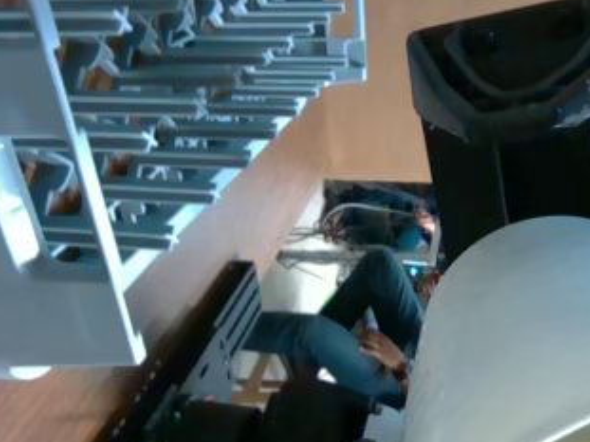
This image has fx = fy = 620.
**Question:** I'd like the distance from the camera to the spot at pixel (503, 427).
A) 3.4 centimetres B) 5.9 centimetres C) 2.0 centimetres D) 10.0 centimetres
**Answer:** B

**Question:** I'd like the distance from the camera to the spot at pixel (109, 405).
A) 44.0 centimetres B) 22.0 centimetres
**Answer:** A

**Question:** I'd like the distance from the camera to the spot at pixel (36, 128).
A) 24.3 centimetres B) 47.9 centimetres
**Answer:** A

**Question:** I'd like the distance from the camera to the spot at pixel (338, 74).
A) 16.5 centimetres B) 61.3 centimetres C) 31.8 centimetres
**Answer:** B

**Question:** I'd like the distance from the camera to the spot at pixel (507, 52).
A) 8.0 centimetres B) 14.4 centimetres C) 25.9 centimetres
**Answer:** B

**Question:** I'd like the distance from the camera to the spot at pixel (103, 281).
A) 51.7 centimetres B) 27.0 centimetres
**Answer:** B

